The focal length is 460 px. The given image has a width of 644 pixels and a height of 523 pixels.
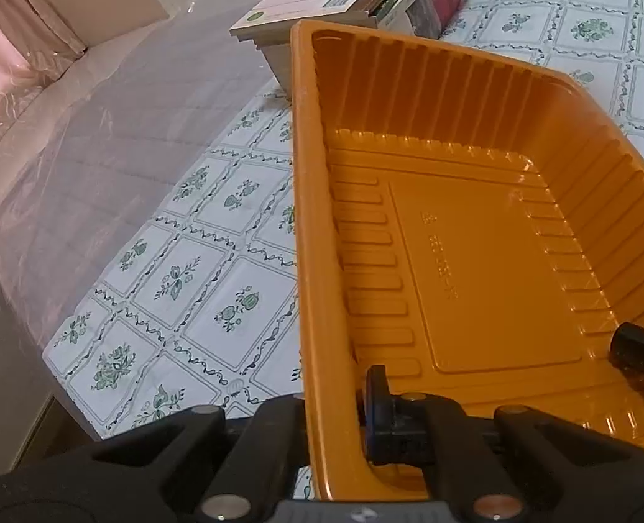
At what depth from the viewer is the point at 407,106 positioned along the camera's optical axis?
0.277 meters

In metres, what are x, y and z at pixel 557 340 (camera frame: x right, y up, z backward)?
(0.115, -0.039, -0.205)

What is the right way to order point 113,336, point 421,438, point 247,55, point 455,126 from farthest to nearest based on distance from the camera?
point 247,55 → point 113,336 → point 455,126 → point 421,438

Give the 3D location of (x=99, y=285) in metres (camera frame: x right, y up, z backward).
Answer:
(-0.233, -0.024, -0.444)

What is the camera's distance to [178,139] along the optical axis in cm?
57.0

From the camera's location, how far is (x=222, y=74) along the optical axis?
63.7 cm

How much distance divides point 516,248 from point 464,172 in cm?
6.3

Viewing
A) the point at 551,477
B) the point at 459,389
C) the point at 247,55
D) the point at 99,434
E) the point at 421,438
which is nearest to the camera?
the point at 551,477

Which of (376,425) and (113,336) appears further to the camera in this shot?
(113,336)

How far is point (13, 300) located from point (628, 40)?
0.804 meters

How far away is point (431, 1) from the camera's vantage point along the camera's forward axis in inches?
17.35

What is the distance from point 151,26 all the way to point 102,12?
12.44 inches

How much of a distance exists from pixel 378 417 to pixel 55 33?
1878 mm

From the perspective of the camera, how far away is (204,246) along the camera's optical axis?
0.411 m

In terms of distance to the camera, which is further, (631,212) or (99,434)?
(99,434)

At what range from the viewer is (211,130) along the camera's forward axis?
0.544m

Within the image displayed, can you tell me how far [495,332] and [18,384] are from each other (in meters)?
1.237

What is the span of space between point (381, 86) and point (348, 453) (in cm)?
22.8

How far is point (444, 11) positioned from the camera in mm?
469

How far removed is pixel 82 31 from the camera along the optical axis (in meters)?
1.416

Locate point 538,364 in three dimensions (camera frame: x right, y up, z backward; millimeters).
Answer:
(100, -48, -195)

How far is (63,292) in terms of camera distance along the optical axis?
0.482m

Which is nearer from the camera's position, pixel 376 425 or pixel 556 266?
pixel 376 425
